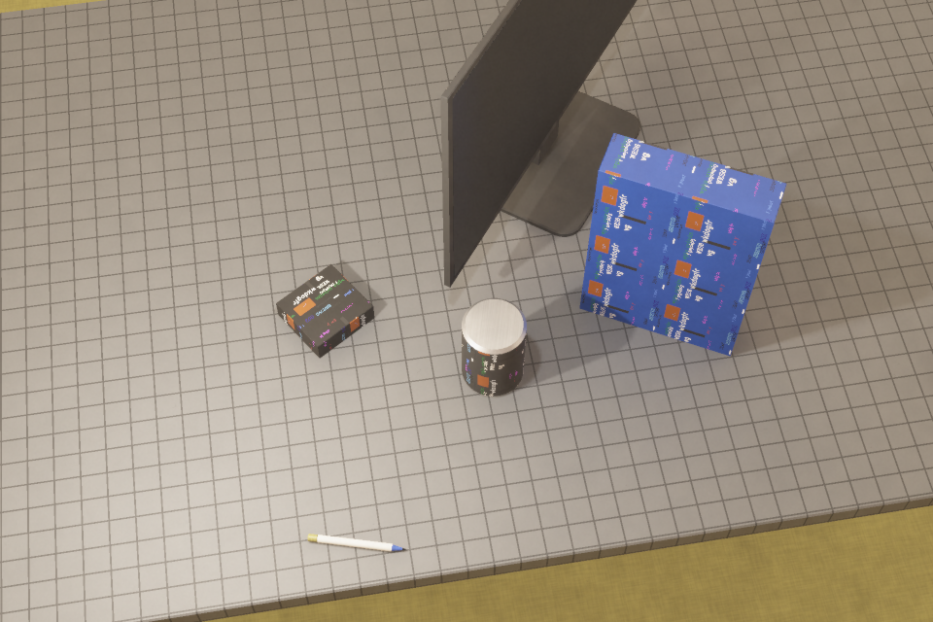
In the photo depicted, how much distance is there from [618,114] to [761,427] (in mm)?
479

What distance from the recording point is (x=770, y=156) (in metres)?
1.88

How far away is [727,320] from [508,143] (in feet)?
1.07

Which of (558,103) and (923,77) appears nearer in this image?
(558,103)

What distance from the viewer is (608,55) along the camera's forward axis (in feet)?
6.46

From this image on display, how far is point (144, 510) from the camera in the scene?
162.3 cm

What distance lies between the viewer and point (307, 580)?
5.186ft

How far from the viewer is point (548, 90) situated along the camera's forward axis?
171.1 centimetres

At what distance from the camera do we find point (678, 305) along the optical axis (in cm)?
167.6

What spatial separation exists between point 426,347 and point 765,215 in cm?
45.7

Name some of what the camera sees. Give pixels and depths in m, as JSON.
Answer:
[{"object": "box", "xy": [326, 310], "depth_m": 1.725}, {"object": "pen", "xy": [353, 542], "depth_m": 1.595}]

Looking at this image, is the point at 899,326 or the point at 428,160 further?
the point at 428,160

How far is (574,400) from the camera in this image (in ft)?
5.56

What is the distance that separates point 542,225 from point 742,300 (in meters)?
0.30

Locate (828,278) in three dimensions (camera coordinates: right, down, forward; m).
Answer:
(0.450, -0.041, 1.785)

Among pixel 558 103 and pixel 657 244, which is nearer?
pixel 657 244

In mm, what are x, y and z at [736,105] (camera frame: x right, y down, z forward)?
(362, -276, 1925)

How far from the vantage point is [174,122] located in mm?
1907
